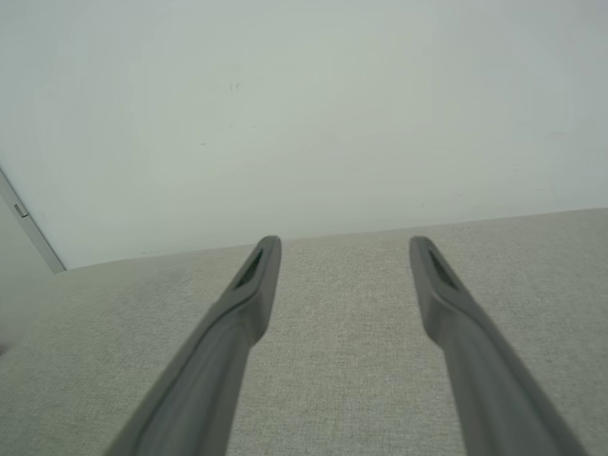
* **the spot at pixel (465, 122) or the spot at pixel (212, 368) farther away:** spot at pixel (465, 122)
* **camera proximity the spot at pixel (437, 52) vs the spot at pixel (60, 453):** spot at pixel (60, 453)
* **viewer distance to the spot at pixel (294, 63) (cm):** 56.8
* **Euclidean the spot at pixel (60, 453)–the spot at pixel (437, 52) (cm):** 66.5
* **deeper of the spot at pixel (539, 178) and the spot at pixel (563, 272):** spot at pixel (539, 178)
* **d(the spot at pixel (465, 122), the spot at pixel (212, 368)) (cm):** 59.2
